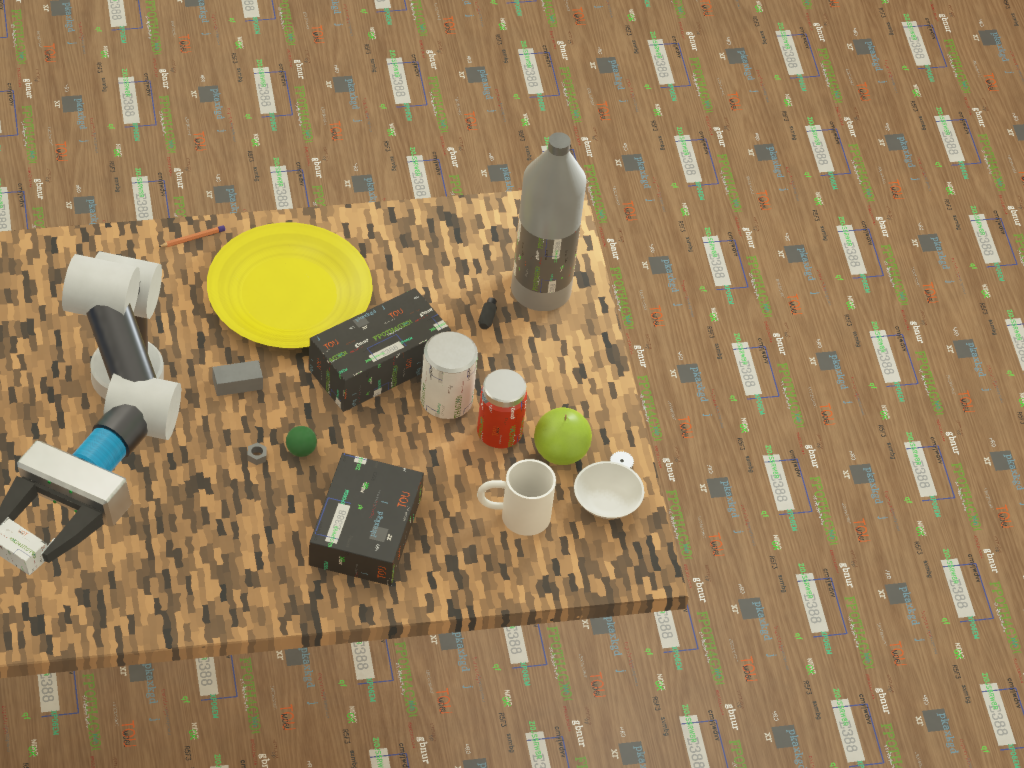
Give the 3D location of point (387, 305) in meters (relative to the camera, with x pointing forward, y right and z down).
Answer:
(4.491, -0.175, -0.110)

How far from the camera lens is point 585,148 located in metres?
5.788

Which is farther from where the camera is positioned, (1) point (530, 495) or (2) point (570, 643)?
(2) point (570, 643)

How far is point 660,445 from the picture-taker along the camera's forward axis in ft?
17.619

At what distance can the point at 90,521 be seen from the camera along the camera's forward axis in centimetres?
400.2

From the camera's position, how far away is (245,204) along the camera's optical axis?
564.2cm

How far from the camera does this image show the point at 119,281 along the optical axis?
4128 millimetres

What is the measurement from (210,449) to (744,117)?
1.789m

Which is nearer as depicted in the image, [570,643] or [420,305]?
[420,305]

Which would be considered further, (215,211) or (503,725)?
(215,211)

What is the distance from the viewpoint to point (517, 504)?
14.101ft

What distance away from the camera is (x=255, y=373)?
445.3 cm

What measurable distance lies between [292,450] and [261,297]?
294 millimetres

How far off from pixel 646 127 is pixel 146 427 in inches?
76.20

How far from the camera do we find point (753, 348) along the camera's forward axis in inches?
217.30

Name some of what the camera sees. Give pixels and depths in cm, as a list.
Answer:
- jar [502,408]: 436.5 cm
- can [448,375]: 438.2 cm

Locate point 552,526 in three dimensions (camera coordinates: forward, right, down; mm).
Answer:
(4358, 55, 194)

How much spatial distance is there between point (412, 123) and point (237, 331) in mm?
1369
